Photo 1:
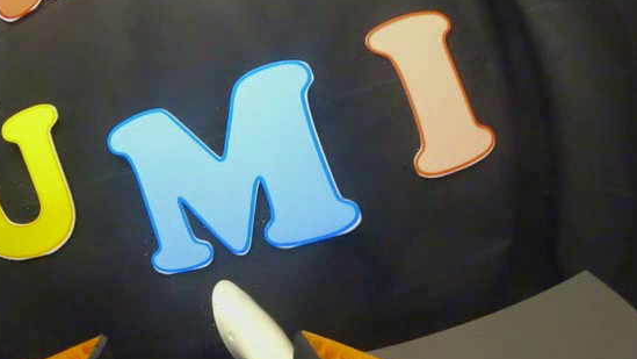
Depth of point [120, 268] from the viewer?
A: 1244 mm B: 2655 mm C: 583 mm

C: 583 mm

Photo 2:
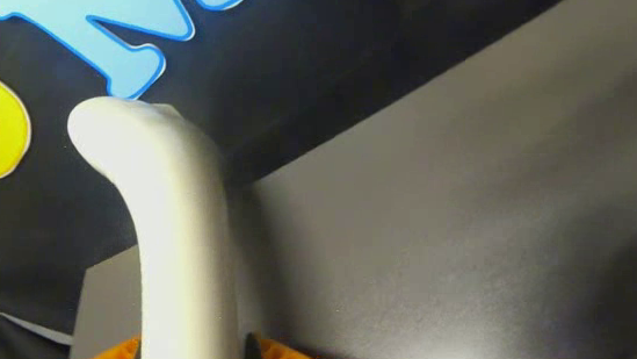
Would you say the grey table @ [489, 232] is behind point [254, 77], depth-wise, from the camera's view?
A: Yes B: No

B: No

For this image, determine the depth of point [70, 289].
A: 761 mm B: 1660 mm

A: 761 mm

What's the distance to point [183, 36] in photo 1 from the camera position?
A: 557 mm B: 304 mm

A: 557 mm

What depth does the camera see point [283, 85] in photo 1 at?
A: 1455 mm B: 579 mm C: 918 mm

B: 579 mm

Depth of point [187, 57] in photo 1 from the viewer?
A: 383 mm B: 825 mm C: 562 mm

C: 562 mm

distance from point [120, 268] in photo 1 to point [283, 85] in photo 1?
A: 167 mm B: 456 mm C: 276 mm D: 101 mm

B: 456 mm

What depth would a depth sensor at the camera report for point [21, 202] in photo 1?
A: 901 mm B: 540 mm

B: 540 mm

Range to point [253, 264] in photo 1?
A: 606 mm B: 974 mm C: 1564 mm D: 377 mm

A: 606 mm

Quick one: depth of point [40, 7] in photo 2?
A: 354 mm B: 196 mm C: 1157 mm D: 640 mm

A: 354 mm

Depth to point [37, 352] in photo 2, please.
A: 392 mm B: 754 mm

B: 754 mm

